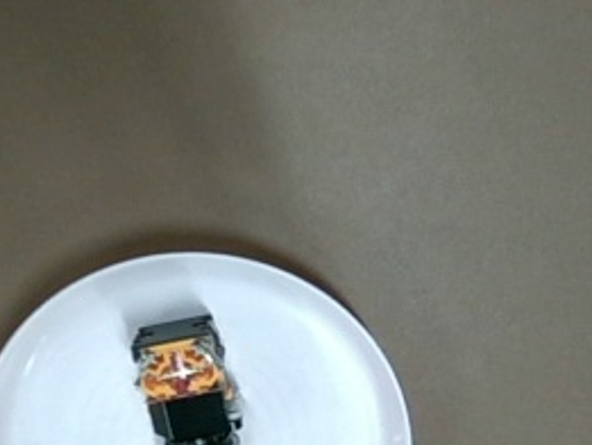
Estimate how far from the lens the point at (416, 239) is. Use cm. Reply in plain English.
I'd estimate 37 cm.
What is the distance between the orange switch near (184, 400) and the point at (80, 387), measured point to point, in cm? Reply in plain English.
roughly 5 cm
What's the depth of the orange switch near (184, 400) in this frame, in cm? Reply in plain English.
About 34 cm.
